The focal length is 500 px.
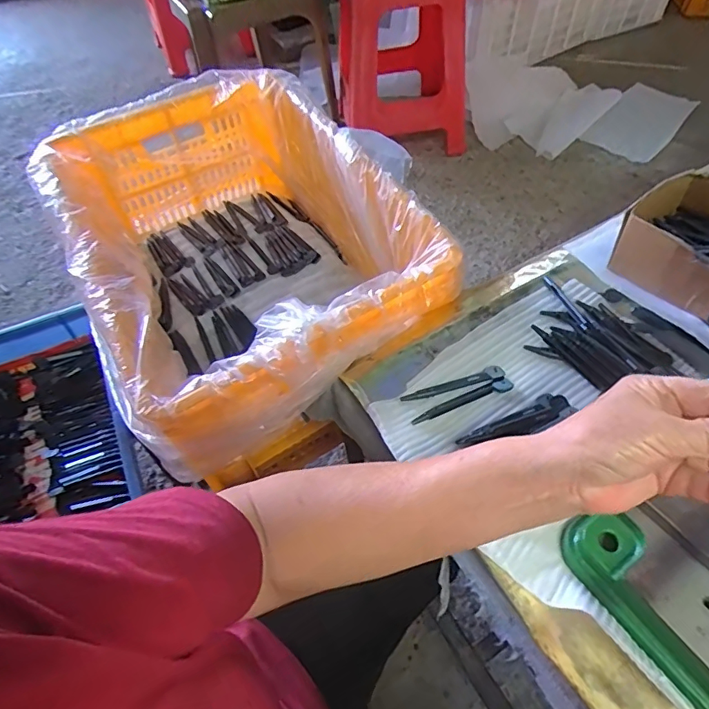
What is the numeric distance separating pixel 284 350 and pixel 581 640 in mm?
306

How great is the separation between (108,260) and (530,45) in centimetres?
160.3

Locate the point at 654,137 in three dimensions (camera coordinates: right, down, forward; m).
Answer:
(0.861, -0.623, 1.441)

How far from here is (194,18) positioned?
43.01 inches

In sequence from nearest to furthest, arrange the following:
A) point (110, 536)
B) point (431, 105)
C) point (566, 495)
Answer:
1. point (110, 536)
2. point (566, 495)
3. point (431, 105)

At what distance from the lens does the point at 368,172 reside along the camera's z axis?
57.8cm

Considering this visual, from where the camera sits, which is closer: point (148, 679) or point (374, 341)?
point (148, 679)

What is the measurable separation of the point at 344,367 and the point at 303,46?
1684 millimetres

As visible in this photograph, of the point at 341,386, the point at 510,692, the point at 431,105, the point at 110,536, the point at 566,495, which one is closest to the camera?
the point at 110,536

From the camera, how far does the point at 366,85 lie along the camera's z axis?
4.242 ft

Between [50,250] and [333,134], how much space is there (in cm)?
95.5

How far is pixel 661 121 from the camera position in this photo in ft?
4.78

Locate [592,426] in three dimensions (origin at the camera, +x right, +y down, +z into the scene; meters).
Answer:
(0.129, 0.039, 0.271)

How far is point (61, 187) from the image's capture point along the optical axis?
0.59 metres

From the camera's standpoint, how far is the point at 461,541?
0.987ft

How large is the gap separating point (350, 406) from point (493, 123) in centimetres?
138.6

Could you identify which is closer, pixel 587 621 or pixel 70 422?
pixel 587 621

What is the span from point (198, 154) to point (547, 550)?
680 mm

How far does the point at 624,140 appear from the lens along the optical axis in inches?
56.57

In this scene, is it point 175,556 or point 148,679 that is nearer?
point 148,679

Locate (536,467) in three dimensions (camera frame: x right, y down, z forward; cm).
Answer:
(10.0, 6.3, 27.6)

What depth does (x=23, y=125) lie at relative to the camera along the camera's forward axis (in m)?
1.34

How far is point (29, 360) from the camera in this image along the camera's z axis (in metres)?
0.72
